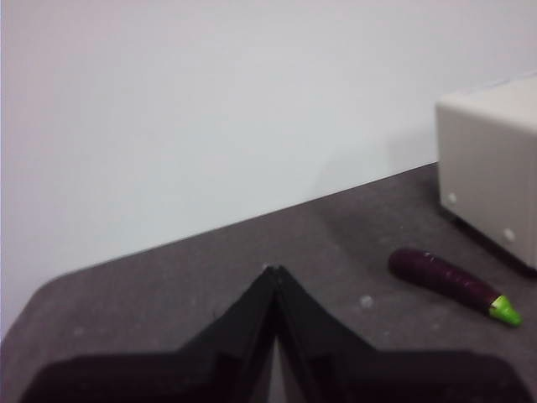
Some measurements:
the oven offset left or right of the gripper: 25.9 centimetres right
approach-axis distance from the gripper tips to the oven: 34.3 centimetres
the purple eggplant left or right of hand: right
